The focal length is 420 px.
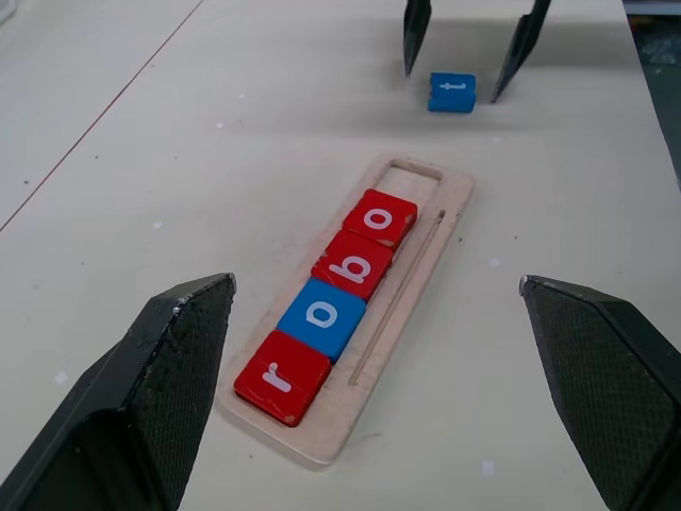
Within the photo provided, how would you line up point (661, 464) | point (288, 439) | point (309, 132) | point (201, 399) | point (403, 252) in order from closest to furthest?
point (661, 464), point (201, 399), point (288, 439), point (403, 252), point (309, 132)

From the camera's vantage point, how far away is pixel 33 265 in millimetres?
224

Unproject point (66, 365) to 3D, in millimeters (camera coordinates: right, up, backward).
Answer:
(-123, -48, -187)

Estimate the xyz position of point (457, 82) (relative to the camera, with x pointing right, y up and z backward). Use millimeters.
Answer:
(76, 114, -268)

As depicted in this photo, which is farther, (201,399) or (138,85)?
(138,85)

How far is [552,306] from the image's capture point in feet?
0.295

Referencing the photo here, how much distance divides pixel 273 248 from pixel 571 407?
163 millimetres

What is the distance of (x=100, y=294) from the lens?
0.688 feet

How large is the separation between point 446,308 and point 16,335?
0.203 metres

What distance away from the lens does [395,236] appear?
0.206 meters

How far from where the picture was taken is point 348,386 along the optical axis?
6.74 inches

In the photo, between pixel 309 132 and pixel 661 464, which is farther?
pixel 309 132

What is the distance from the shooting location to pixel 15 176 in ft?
0.877

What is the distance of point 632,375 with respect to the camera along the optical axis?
65 mm

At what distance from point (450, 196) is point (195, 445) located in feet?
0.612

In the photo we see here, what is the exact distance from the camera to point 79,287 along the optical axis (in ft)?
0.699

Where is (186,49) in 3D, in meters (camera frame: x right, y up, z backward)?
(-0.127, 0.175, -0.346)

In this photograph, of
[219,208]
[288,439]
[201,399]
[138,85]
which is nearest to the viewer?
[201,399]

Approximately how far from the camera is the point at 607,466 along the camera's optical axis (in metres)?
0.072

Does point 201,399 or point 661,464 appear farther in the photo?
point 201,399

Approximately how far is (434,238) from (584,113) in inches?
5.66

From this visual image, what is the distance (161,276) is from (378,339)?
0.115m

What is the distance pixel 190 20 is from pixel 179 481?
1.341 ft
